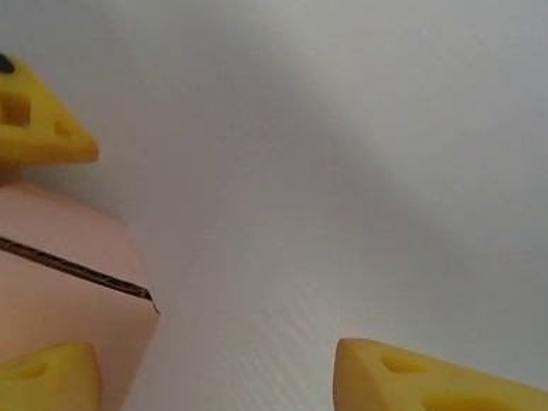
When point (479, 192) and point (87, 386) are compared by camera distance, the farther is point (479, 192).
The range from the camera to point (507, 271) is 0.185 metres.
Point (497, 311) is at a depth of 0.184 metres.
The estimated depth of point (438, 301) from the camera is 0.185 metres.
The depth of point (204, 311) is 0.186 metres.
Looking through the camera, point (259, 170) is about 0.190 metres away.
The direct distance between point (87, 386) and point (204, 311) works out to 0.097 metres.
